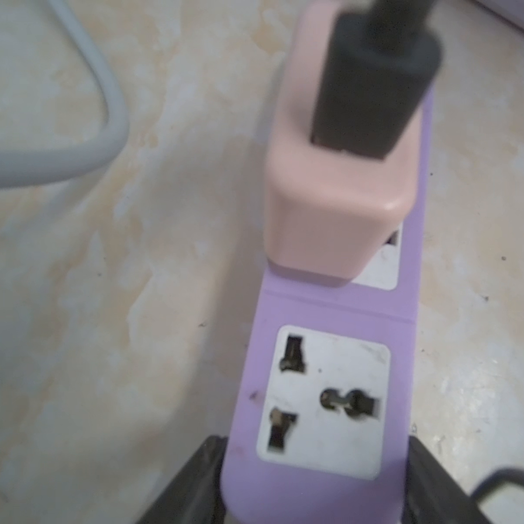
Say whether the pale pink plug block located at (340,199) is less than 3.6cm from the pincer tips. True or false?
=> false
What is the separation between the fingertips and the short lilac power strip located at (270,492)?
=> about 25mm
